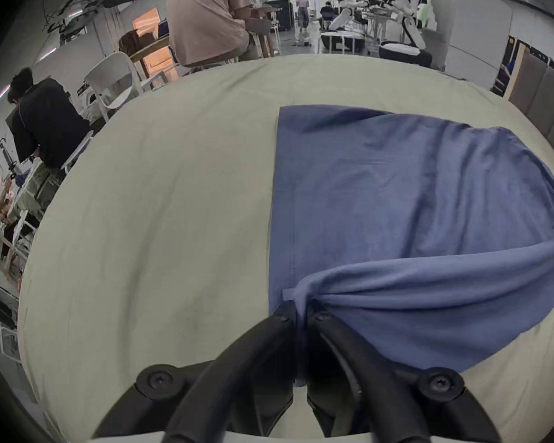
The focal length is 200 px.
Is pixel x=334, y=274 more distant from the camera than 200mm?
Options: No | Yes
No
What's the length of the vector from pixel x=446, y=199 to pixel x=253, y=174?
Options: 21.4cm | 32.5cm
21.4cm
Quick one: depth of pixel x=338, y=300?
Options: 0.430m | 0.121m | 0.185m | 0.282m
0.121m
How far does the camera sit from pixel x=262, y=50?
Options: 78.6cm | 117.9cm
117.9cm
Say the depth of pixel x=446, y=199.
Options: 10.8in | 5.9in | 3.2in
5.9in
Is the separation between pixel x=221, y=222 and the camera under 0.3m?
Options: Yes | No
Yes
